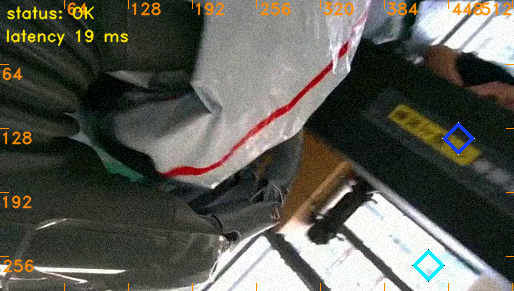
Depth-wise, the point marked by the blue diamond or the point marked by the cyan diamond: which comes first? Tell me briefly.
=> Looks like the point marked by the blue diamond.
